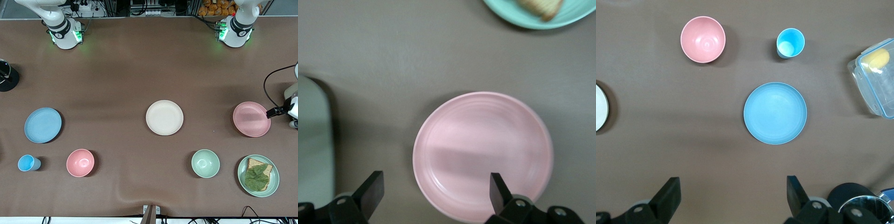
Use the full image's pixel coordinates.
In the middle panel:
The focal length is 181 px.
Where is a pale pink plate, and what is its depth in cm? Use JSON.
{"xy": [484, 154], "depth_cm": 28.2}
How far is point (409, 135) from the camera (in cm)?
28.0
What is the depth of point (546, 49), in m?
0.26
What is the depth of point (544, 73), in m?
0.26
